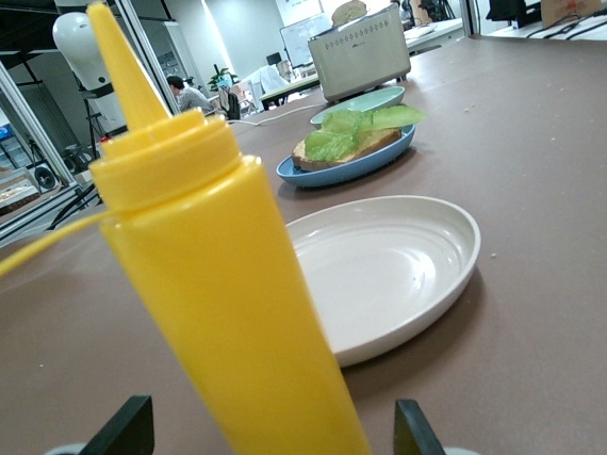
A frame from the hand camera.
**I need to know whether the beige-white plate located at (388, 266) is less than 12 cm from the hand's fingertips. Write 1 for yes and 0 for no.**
0

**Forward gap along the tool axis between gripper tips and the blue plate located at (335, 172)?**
13.8 in

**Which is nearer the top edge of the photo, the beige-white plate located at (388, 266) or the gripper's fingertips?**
the beige-white plate located at (388, 266)

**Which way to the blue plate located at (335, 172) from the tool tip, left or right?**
right

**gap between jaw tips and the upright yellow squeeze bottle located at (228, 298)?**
3.1 in

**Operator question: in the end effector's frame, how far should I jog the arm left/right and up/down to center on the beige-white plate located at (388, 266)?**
2.8 in to the right; 1.5 in up

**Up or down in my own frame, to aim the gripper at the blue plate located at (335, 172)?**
up

